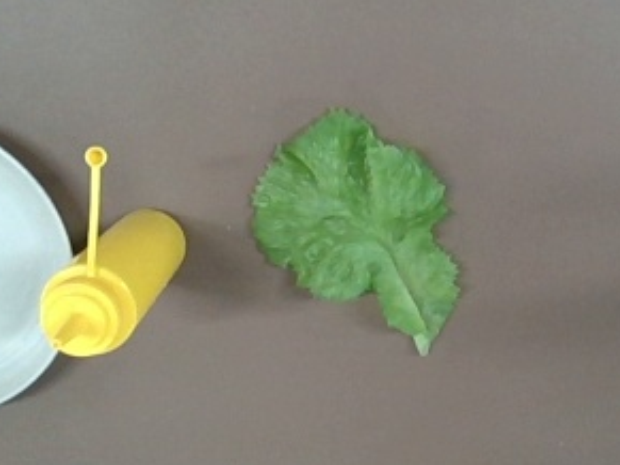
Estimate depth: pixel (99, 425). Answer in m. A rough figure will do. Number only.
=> 0.58
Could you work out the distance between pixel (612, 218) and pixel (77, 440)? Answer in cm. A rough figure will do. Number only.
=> 40
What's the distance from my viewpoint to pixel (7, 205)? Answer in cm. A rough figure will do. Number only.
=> 54
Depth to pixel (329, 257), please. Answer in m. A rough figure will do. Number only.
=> 0.54
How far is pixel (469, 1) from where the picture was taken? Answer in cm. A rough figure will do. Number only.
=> 51
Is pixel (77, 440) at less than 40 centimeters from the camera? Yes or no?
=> No.
